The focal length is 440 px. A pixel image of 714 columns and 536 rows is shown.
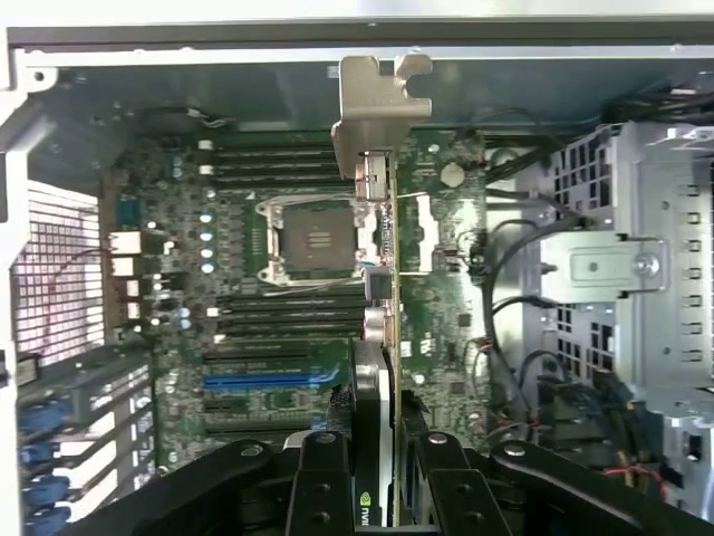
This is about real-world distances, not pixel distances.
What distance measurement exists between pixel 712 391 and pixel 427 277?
0.213 metres

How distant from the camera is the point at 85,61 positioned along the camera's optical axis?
8.47 inches

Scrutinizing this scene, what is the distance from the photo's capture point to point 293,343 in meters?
0.369

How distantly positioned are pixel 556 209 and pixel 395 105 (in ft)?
1.003

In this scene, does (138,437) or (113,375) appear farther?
(138,437)

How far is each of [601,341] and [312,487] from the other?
0.995ft

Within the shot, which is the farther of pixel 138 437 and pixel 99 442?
pixel 138 437

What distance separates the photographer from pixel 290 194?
367 millimetres

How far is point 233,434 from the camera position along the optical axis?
1.215 feet

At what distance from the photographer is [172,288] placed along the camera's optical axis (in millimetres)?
363

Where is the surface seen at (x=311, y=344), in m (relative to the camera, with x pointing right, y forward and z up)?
(-0.037, 0.370, -0.060)

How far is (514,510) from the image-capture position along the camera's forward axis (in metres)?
0.095

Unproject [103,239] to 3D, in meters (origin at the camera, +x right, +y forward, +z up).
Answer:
(-0.191, 0.330, 0.025)

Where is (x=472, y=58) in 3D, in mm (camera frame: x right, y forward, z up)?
(59, 223, 110)

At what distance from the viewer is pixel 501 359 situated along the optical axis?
1.193 ft

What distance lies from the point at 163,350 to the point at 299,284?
127mm

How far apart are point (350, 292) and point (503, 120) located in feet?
0.613

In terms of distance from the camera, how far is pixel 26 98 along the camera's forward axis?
0.217 meters

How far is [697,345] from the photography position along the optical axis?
0.987 ft

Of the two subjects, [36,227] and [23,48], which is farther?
[36,227]

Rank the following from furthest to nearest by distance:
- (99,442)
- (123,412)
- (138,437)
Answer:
1. (138,437)
2. (123,412)
3. (99,442)

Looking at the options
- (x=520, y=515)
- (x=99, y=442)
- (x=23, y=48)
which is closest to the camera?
(x=520, y=515)

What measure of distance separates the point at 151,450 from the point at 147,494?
32.5 cm
